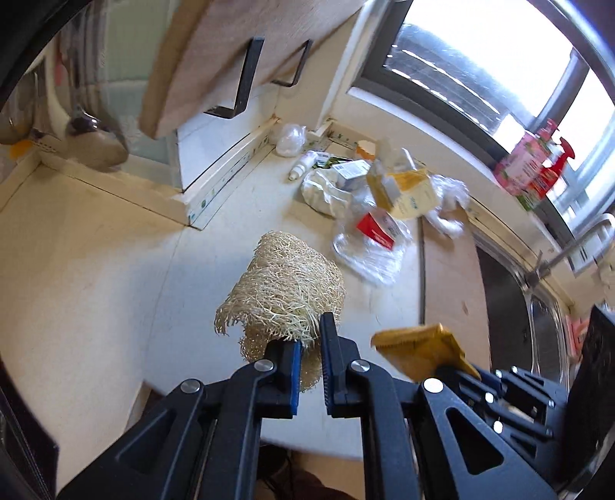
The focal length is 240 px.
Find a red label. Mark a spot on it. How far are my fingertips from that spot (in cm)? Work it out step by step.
Where the fingertips would meet: pixel (305, 322), depth ≈ 13.1 cm
Red label: pixel (368, 226), depth ≈ 30.6 cm
Ahead = object depth − fingertip depth = 30.6 − 13.1 = 17.5 cm
Right of the fingertips ≈ 8.3 cm
Down from the fingertips ≈ -8.0 cm
Distance = √(ahead² + right² + down²) = √(17.5² + 8.3² + (-8.0)²) = 21.0 cm
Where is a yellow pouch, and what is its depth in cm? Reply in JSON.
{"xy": [419, 349], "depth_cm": 13.6}
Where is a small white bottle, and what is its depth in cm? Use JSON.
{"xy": [306, 162], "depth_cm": 35.4}
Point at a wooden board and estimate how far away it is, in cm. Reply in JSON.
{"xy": [201, 77], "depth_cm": 11.2}
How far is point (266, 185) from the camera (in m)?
0.33
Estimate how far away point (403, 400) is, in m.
0.06
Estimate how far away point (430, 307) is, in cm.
28.9
